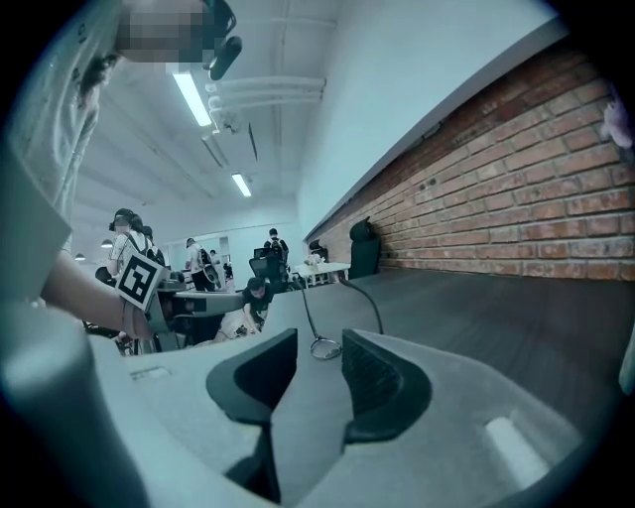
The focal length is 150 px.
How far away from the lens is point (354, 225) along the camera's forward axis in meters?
1.279

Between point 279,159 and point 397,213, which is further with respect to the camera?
point 279,159

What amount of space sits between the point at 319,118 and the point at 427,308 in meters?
2.222

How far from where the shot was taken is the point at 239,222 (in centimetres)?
440.4

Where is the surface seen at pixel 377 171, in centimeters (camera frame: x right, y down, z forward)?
(40.3, -56.3, 91.2)

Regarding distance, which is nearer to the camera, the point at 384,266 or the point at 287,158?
the point at 384,266

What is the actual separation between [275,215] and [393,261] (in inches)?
169.22

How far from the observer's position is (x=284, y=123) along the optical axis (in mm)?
2005

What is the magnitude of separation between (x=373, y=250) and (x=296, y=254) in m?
3.953

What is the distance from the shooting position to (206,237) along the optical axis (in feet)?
13.872

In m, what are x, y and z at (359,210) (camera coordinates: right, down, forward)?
(0.393, -0.407, 1.373)

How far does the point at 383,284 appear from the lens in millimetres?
641

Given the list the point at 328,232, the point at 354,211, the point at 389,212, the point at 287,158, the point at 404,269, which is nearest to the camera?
the point at 404,269

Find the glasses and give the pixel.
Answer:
[324,348]

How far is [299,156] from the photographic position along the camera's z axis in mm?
2981

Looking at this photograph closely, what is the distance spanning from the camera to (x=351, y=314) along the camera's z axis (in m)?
0.403

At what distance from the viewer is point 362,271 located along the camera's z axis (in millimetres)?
1135

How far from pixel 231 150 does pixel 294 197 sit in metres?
2.835
